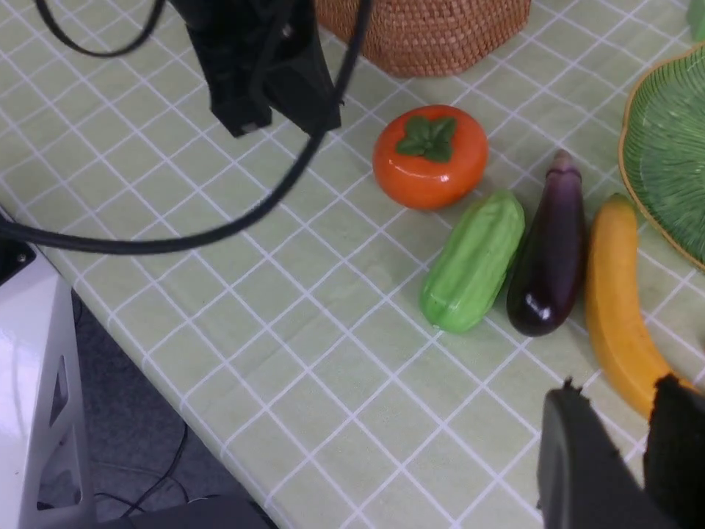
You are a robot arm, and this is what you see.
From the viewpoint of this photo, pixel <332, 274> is 516 mm away.
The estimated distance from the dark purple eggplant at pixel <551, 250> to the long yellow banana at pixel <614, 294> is 50 mm.
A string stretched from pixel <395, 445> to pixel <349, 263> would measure 147 mm.
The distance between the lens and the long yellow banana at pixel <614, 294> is 444 mm.
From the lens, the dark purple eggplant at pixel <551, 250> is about 463 mm away.
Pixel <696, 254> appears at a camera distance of 477 mm.
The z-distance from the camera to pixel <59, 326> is 554 mm.
